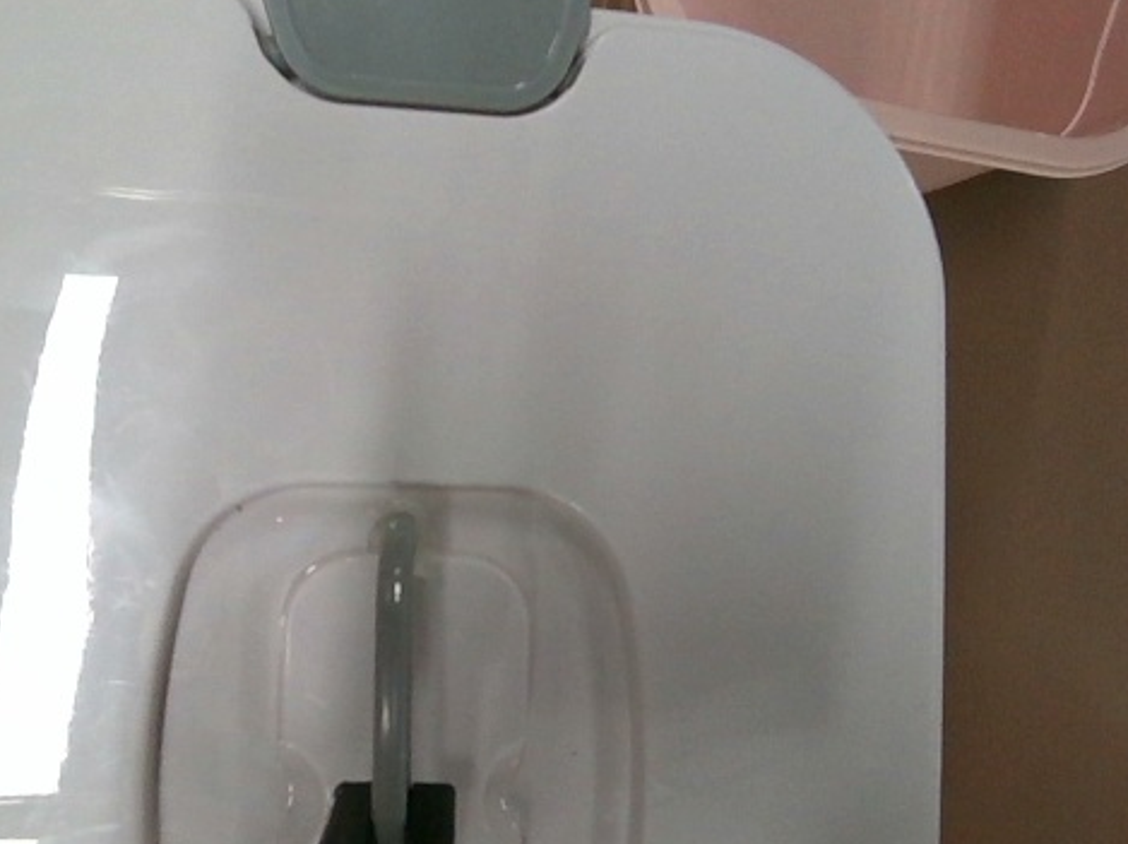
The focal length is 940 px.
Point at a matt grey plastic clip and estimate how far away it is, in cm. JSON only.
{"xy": [381, 27], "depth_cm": 17.2}
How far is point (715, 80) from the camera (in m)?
0.185
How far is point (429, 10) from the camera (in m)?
0.172
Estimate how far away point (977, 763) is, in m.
0.461
